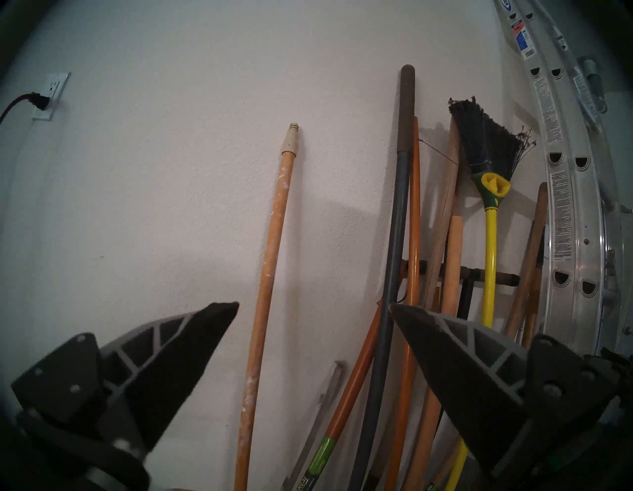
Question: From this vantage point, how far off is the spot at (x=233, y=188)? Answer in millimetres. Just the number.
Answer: 460

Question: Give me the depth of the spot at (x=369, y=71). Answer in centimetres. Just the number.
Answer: 52.4

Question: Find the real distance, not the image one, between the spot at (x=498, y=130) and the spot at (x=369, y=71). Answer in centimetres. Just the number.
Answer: 37.0

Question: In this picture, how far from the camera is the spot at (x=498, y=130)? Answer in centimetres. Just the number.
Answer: 55.2

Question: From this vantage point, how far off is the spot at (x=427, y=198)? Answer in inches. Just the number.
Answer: 23.3

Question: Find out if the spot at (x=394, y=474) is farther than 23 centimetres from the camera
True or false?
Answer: True.

